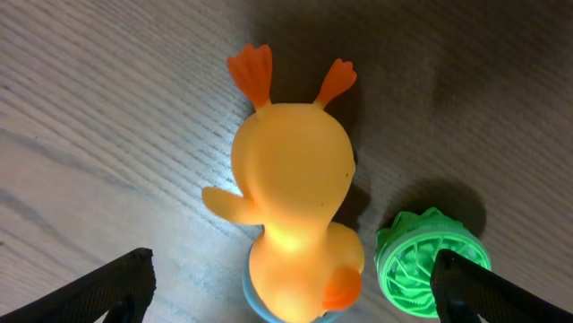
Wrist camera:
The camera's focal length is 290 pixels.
I need to know whether the orange rubber duck is less than 2.6 cm from the hand's fingertips. Reply YES or NO. NO.
